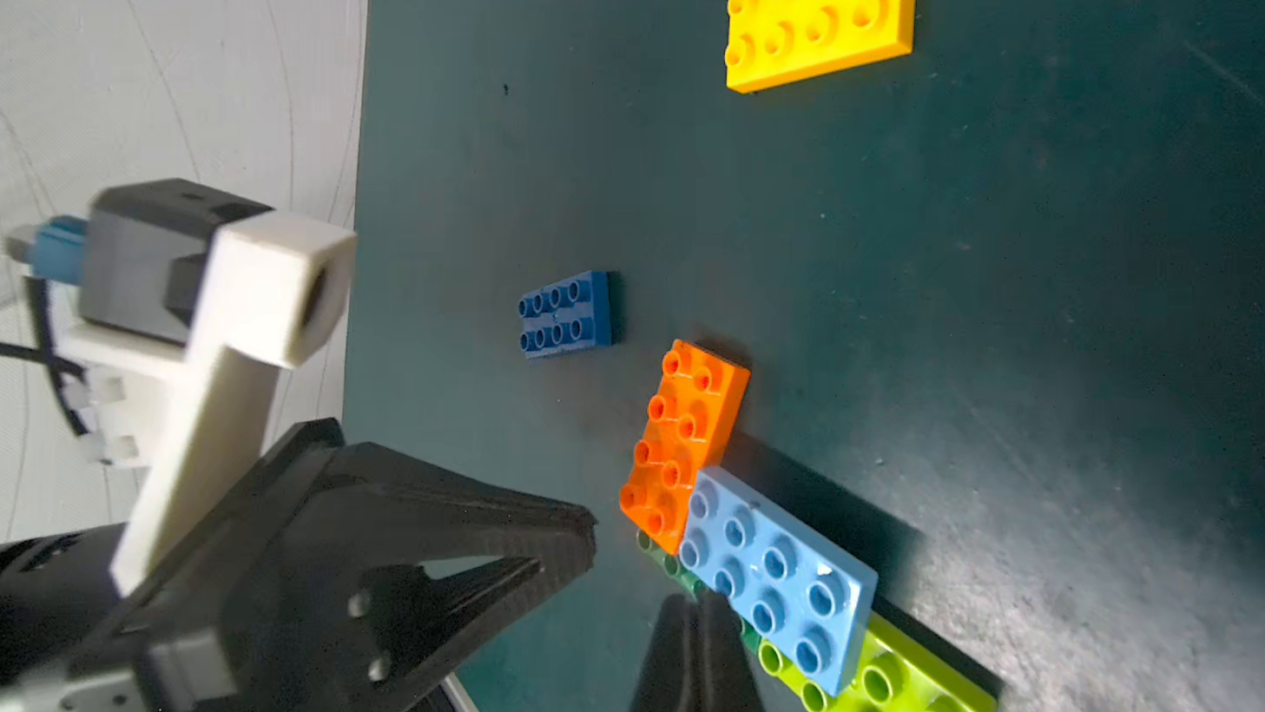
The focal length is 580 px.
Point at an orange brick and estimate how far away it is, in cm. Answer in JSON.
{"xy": [699, 393], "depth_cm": 20.4}
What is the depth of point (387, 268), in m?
0.495
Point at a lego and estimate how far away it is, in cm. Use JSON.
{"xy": [826, 14], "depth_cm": 17.7}
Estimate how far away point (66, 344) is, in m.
0.140
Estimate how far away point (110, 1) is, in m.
0.487
